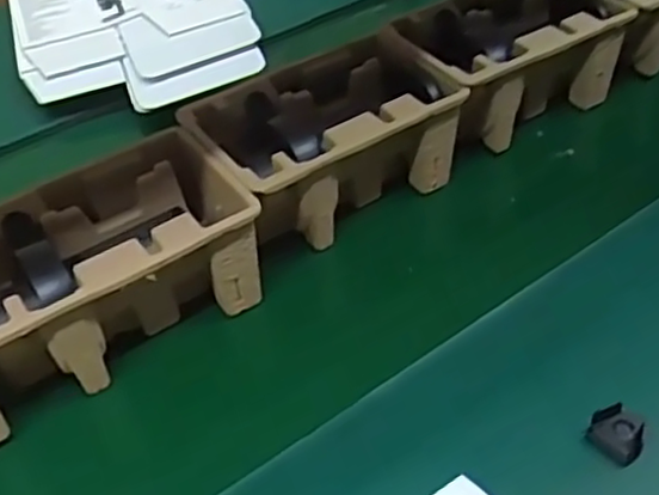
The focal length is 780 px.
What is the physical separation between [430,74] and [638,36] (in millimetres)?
268

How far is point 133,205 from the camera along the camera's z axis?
0.657 meters

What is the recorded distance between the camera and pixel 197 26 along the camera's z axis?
0.940m

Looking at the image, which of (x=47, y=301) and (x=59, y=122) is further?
(x=59, y=122)

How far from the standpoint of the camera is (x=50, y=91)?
89.8 centimetres

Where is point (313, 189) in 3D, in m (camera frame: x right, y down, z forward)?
(-0.014, -0.050, 0.672)

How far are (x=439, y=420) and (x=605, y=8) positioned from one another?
0.457m

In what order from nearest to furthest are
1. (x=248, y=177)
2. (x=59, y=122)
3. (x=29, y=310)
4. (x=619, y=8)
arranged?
(x=29, y=310), (x=248, y=177), (x=619, y=8), (x=59, y=122)

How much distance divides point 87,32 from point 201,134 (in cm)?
39.4

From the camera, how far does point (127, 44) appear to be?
939 millimetres

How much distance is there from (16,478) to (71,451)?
4.4 cm

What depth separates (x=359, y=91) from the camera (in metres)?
0.743

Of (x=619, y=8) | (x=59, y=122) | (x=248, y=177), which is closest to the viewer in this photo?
(x=248, y=177)

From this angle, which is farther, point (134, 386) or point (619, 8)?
point (619, 8)

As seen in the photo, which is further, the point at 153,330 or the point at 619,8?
the point at 619,8

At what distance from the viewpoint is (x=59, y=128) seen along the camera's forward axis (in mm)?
894

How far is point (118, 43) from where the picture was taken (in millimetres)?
943

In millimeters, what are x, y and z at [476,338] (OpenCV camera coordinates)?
(132, 82, 699)

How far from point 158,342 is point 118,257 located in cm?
11.8

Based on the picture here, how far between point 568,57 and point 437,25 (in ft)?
0.465

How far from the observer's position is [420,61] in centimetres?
73.3

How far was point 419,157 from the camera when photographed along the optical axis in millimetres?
732

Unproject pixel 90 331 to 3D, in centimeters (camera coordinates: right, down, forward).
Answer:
(-17.4, 6.1, 57.8)
